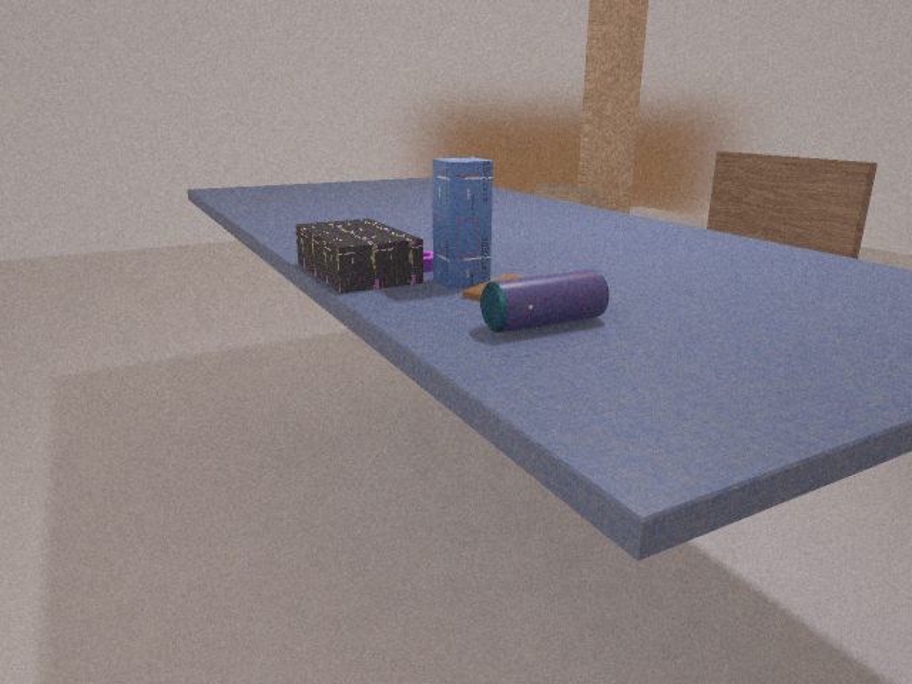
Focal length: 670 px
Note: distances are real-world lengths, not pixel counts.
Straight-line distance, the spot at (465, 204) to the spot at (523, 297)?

21.0cm

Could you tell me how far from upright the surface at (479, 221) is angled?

0 degrees

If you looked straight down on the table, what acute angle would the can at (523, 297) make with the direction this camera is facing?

64 degrees

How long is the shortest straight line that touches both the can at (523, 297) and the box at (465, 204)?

14.6cm

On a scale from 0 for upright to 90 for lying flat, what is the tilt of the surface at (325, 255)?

0 degrees

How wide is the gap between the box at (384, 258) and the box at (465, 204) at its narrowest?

2.0cm

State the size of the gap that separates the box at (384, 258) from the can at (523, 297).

18.8cm

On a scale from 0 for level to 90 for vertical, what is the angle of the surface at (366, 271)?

90 degrees

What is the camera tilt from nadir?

71 degrees

